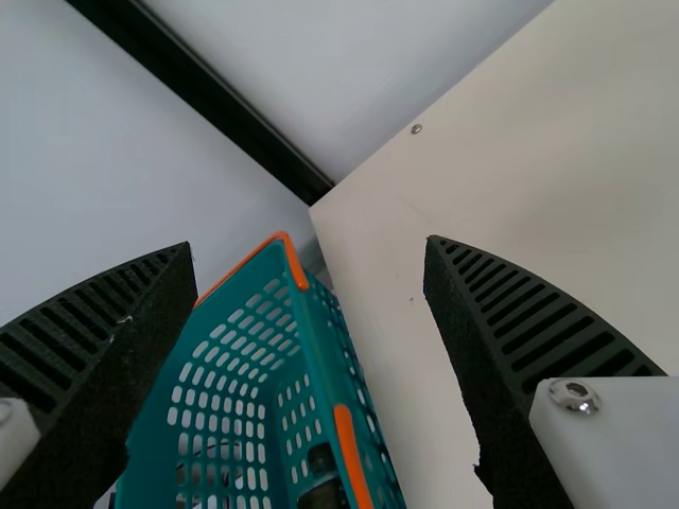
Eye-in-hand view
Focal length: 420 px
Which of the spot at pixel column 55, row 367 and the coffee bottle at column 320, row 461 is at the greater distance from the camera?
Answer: The more distant is the coffee bottle at column 320, row 461.
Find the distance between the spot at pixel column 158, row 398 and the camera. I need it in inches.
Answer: Depth: 18.9 in.
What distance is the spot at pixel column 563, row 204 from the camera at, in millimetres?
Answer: 320 mm.
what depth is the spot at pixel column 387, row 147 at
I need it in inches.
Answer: 19.3 in, roughly.
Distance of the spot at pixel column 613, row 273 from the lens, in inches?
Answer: 10.8 in or so.
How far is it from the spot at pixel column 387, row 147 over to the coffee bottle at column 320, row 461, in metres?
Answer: My estimate is 0.361 m.
